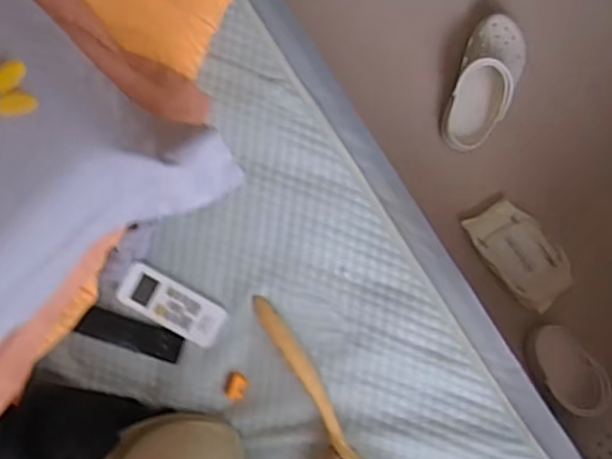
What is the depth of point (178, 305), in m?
0.78
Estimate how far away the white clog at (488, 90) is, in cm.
115.0
